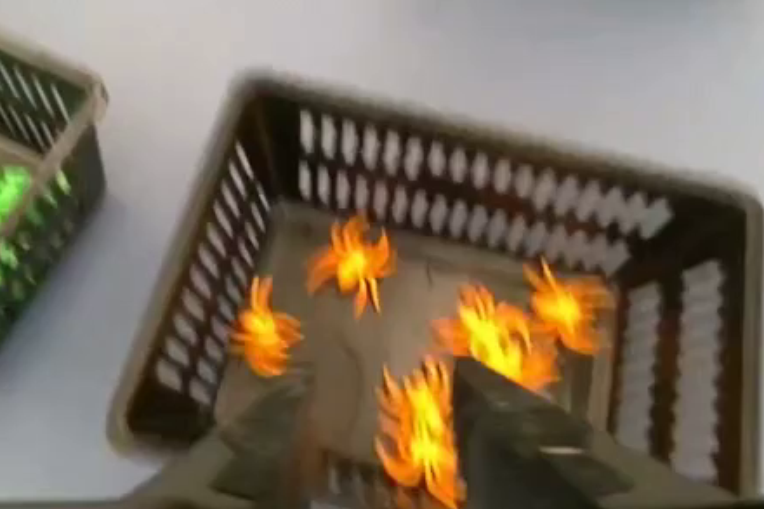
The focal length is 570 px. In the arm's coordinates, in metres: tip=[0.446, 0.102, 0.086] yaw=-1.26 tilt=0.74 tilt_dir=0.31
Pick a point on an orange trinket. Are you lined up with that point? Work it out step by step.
Orange trinket: at (419, 419)
Spot straight below the gripper: (358, 447)
Gap right in the picture ≈ 0.020 m
Gap up in the picture ≈ 0.008 m
Picture right, in the arm's axes = (cos(yaw), sin(yaw)) = (cos(-1.26), sin(-1.26)) = (0.306, -0.952)
Picture up, in the arm's axes = (-sin(yaw), cos(yaw)) = (0.952, 0.306)
Move = gap right * picture right + gap up * picture up = 0.020 * (0.306, -0.952) + 0.008 * (0.952, 0.306) = (0.014, -0.017) m
New position = tip + move = (0.446, 0.102) + (0.014, -0.017) = (0.460, 0.085) m
Distance to move = sqrt(0.014^2 + (-0.017)^2) = 0.022 m
Lined up (within 0.02 m)? 0.022 >= 0.02, so no
